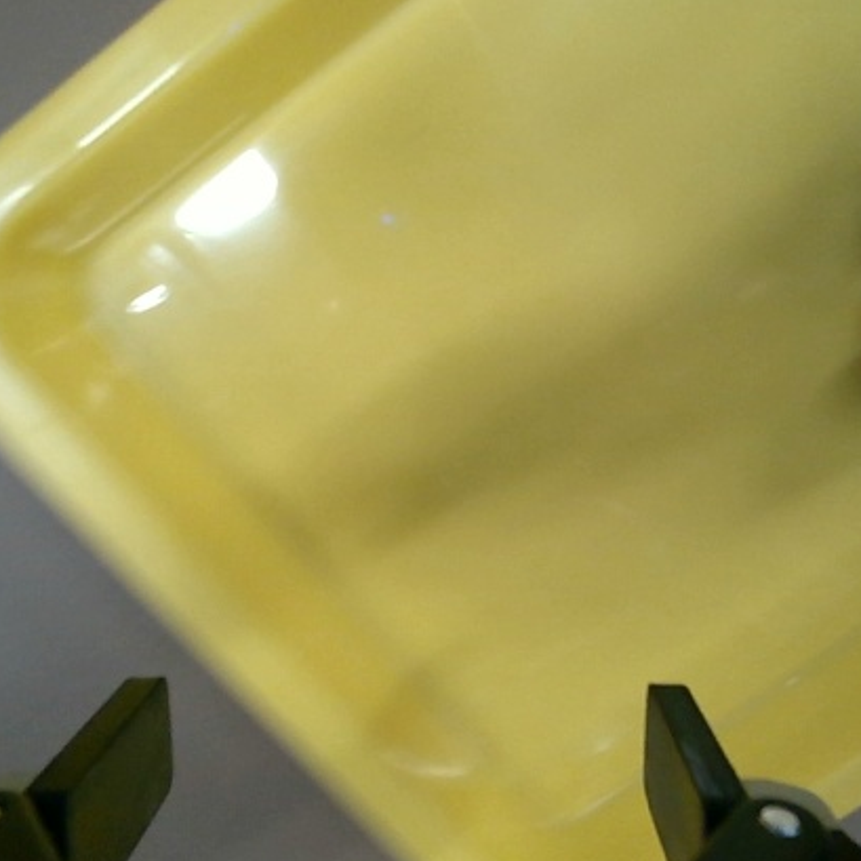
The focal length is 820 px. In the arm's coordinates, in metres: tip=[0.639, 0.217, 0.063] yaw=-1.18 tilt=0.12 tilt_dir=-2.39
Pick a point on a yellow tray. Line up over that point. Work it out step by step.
Yellow tray: at (428, 304)
Where the gripper would land: (417, 563)
Error right in the image ≈ 0.004 m
Error up in the image ≈ 0.072 m
Image right, in the arm's axes = (cos(yaw), sin(yaw)) = (cos(-1.18), sin(-1.18)) = (0.381, -0.925)
Image up, in the arm's axes = (-sin(yaw), cos(yaw)) = (0.925, 0.381)
Move = error right · image right + error up · image up = 0.004 · (0.381, -0.925) + 0.072 · (0.925, 0.381) = (0.068, 0.024) m
Target = tip + move = (0.639, 0.217) + (0.068, 0.024) = (0.707, 0.241) m
Distance to move = √(0.068² + 0.024²) = 0.072 m
Lined up before the move (within 0.02 m)? 0.072 ≥ 0.02, so no
